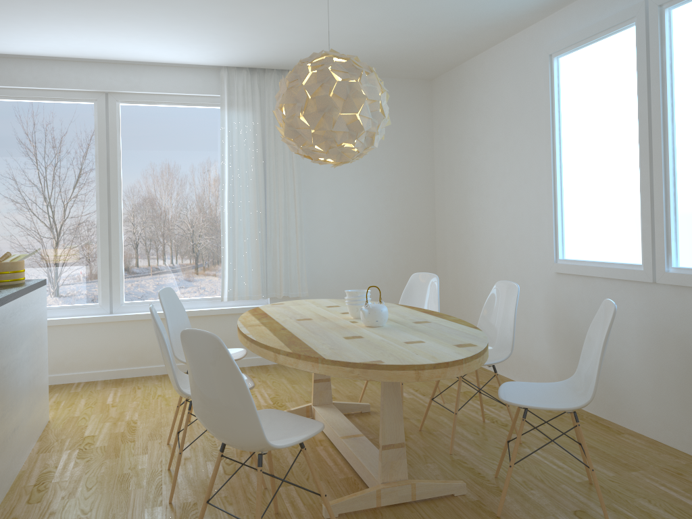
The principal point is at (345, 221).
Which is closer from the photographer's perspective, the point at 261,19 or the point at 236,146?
the point at 261,19

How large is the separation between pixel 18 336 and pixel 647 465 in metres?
3.35

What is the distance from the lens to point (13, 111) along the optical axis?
498 centimetres

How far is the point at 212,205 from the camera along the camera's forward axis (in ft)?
17.9

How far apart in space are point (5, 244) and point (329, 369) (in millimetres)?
3785

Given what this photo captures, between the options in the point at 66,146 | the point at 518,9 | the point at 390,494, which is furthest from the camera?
the point at 66,146

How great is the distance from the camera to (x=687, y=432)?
3.18 metres

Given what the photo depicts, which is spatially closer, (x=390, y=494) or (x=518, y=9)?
(x=390, y=494)

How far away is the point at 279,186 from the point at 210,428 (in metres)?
3.41

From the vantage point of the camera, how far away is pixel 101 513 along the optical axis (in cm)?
267

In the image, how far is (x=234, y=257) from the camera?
211 inches

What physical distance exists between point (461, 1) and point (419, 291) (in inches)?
79.6

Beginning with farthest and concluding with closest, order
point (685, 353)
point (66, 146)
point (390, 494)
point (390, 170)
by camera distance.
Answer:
point (390, 170)
point (66, 146)
point (685, 353)
point (390, 494)

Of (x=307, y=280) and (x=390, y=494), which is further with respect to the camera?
(x=307, y=280)

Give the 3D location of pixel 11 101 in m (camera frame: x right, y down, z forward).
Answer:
(-2.78, -1.00, 4.98)

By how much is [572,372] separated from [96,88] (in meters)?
4.37

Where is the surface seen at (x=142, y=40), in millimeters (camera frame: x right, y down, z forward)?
(-1546, -1377, 4538)

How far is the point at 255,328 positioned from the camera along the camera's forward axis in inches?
125

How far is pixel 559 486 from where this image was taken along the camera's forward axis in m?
2.83

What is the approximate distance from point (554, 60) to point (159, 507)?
362 cm

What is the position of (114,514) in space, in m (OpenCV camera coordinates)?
(-1.03, 1.30, 2.65)

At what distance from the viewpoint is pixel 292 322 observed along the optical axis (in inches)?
132

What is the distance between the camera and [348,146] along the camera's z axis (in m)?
3.11
